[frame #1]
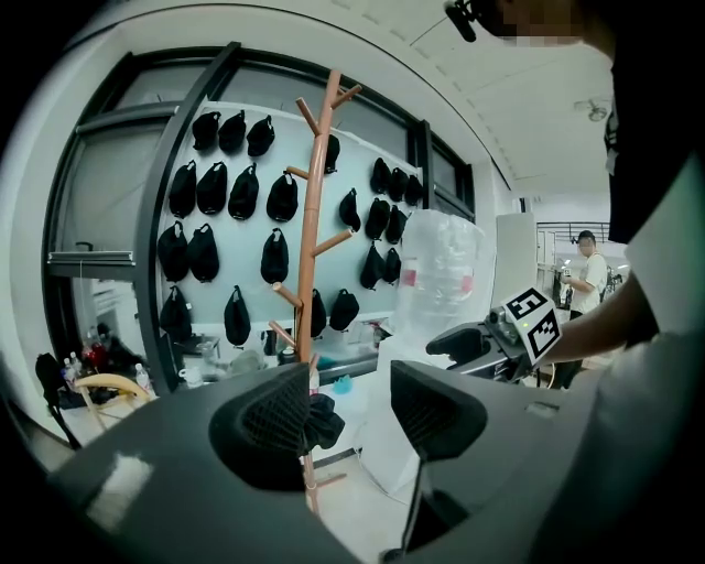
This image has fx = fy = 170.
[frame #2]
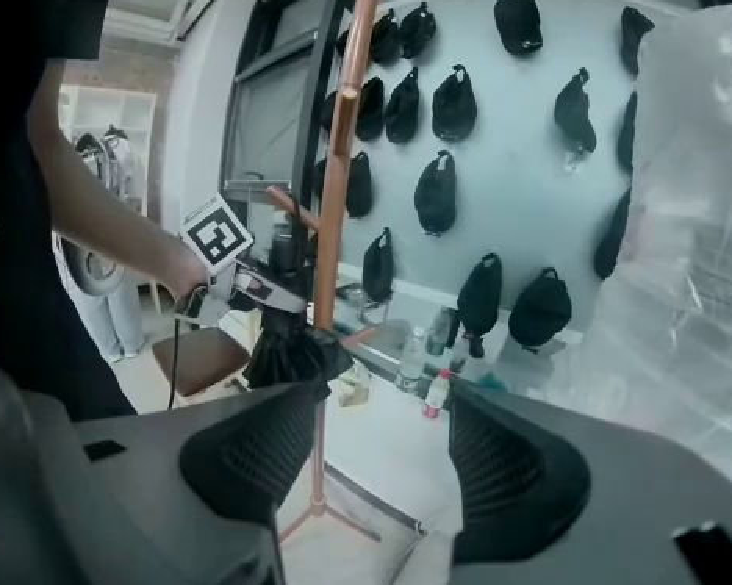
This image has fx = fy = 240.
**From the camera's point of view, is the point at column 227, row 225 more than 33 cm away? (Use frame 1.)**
Yes

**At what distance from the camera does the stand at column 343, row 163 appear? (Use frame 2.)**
About 29.0 cm.

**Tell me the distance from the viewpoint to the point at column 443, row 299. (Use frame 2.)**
Close to 82.5 cm.

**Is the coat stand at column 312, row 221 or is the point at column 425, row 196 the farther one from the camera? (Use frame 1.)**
That would be the point at column 425, row 196.

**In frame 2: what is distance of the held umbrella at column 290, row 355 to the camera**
The camera is 35.0 cm from the held umbrella at column 290, row 355.

